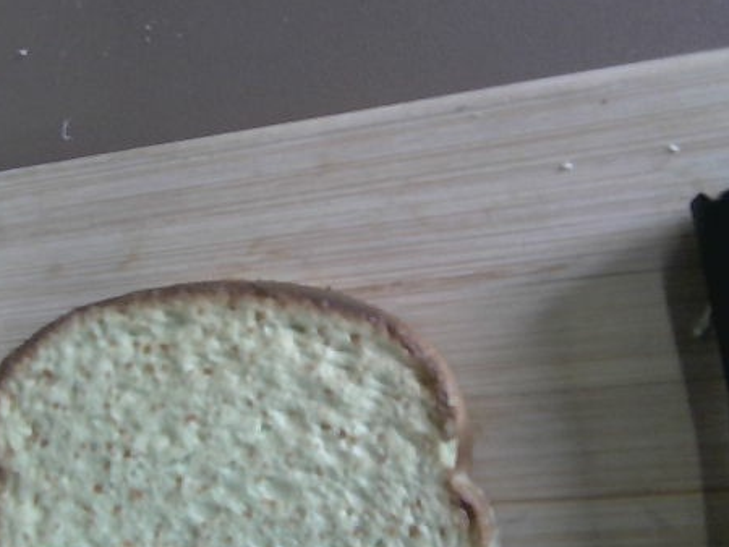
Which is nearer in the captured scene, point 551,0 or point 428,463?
point 428,463

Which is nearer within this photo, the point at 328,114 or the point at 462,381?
the point at 462,381

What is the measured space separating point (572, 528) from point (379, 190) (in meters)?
0.08

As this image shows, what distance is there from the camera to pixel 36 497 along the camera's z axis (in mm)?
153

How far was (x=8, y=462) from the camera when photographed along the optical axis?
15.5 centimetres

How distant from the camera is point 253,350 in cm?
14.6

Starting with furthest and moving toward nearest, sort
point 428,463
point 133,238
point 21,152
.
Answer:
point 21,152, point 133,238, point 428,463

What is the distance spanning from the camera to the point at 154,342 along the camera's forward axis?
0.15 meters

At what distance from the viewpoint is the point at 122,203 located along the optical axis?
169 millimetres

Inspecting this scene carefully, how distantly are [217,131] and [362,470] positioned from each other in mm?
90

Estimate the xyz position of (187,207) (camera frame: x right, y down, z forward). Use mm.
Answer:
(-40, -15, 167)

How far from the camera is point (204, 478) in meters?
0.15

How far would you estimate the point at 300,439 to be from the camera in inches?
5.69

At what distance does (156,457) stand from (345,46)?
102 millimetres

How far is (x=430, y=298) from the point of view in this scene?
6.21 inches

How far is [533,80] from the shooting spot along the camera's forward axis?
0.560ft

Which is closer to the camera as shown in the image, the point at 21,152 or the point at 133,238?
the point at 133,238

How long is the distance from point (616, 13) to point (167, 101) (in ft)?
0.35

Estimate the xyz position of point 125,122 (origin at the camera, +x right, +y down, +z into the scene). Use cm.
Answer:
(-6.0, -3.8, 18.8)

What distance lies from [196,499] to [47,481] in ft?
0.11

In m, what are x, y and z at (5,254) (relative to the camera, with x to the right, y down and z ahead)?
(-0.085, -0.004, 0.175)

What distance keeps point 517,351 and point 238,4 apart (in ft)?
0.35

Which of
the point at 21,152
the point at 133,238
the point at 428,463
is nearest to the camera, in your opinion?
the point at 428,463
